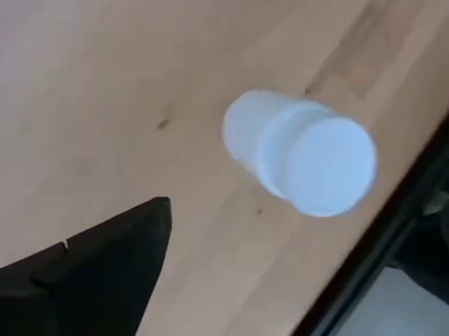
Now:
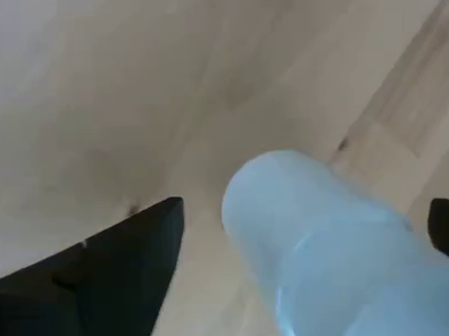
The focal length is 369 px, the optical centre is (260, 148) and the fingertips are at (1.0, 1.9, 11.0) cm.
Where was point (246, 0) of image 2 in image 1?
out of view
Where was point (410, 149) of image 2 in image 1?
[358, 96]
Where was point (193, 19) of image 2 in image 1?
out of view
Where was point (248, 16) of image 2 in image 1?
out of view
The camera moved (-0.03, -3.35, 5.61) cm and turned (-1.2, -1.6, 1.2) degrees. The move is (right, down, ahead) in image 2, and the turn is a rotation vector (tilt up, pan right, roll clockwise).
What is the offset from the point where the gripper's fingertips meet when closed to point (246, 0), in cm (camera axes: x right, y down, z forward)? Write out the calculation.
Same point in image 1: out of view, so can't triangulate
Estimated depth ≈ 10.9 cm
Right of the camera = (x - centre x) * depth / focal length = (246 - 260) * 10.9 / 369 = -0.4 cm
Down from the camera = (y - centre y) * depth / focal length = (0 - 148) * 10.9 / 369 = -4.4 cm
Offset = (right, down, depth) - fingertips = (-0.4, -4.4, 10.9) - (1.0, 1.9, 11.0) = (-1.4, -6.3, -0.1) cm
Is that point where the fingertips would close? no
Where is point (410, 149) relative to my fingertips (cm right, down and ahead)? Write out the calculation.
Same point in image 1: (358, 96)
Lens distortion: small
With the camera's turn undone = (358, 96) rotated by (1.2, 1.6, -1.2) degrees = (368, 85)
Disparity in y = 85 - 149 = -64 px
Pixels from centre = 85 - 148 = -63 px
Depth = (focal length * move down - pixels from centre * move ahead) / disparity = (369 * (-3.35) - (-63) * 5.61) / (-64) = (-1236.15 - (-353.43)) / (-64) = -882.72 / (-64) = 13.8 cm
Right of the camera = (x - centre x) * depth / focal length = (410 - 260) * 13.8 / 369 = 5.6 cm
Down from the camera = (y - centre y) * depth / focal length = (149 - 148) * 13.8 / 369 = 0.0 cm
Offset = (right, down, depth) - fingertips = (5.6, 0.0, 13.8) - (1.0, 1.9, 11.0) = (4.6, -1.9, 2.8) cm
Is that point where the fingertips would close? no
